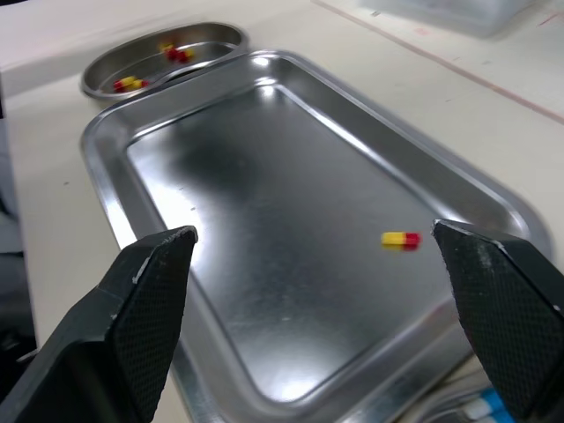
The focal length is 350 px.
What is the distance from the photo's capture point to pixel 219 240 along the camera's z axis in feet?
0.745

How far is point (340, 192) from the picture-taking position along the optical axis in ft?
0.801

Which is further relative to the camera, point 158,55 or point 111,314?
point 158,55

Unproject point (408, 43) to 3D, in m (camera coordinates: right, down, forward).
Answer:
(0.136, -0.181, 0.369)

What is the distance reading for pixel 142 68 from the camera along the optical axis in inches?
15.33

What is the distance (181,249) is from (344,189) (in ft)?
0.571

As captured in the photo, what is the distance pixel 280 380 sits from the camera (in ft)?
0.554

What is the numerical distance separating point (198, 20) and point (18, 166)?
30.1 centimetres

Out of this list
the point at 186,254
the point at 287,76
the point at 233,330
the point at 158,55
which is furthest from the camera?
the point at 158,55

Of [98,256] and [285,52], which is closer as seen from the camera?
[98,256]

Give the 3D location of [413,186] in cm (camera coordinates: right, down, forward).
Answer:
(9.1, -1.7, 23.9)

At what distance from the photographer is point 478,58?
0.338 m

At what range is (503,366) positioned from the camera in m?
0.071

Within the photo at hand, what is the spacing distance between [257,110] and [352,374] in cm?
23.7

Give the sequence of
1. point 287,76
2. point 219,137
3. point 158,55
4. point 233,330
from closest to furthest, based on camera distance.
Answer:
point 233,330
point 219,137
point 287,76
point 158,55

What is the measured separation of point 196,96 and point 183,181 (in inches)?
4.16

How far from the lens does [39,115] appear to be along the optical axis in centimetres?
34.7

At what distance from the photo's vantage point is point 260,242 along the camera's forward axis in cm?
22.3

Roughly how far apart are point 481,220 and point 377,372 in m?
0.114

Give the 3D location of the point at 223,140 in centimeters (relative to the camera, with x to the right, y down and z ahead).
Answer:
(-5.1, -6.0, 29.5)

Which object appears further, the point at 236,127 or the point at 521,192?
the point at 236,127

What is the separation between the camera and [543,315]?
61 millimetres

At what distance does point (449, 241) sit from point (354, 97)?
0.214 metres
